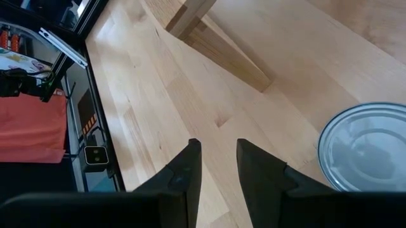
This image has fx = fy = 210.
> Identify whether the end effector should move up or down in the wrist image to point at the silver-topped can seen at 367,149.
Down.
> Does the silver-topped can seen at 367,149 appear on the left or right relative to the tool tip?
Right.
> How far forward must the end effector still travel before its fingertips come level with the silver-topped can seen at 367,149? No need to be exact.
About 51 mm.
